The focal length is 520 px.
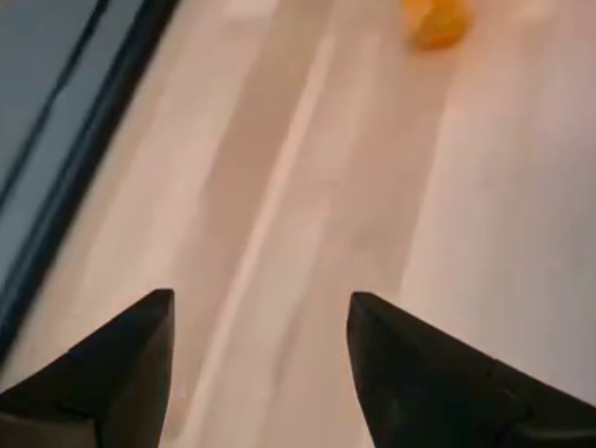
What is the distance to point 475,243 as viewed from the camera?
0.28m

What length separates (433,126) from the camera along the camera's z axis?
318 millimetres

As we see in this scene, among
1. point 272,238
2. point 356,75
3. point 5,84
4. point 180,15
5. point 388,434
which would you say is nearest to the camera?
point 388,434

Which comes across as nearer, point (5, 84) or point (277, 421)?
point (277, 421)

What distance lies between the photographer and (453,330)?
0.857ft

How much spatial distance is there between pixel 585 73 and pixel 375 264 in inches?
6.03

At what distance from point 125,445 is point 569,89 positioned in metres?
0.31

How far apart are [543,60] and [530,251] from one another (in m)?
0.12

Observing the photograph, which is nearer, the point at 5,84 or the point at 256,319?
the point at 256,319

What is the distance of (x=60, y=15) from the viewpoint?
6.972 feet

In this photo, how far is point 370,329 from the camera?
3.69 inches

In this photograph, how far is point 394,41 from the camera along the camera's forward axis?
0.36m

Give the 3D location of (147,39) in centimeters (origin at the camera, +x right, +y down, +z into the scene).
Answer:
(-12.7, -15.5, 42.7)

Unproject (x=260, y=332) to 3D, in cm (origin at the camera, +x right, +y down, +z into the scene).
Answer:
(-2.1, 5.9, 28.6)

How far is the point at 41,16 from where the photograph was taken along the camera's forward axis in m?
2.17

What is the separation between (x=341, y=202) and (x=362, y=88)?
0.276ft

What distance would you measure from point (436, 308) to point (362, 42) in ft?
0.63

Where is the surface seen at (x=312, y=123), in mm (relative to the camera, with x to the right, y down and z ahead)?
(8, -64, 344)

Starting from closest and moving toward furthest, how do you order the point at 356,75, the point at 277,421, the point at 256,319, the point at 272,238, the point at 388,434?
the point at 388,434, the point at 277,421, the point at 256,319, the point at 272,238, the point at 356,75

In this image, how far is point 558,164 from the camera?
0.940 ft

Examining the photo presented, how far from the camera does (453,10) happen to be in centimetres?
31.7

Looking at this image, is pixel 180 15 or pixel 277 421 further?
pixel 180 15

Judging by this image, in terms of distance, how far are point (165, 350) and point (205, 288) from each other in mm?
219
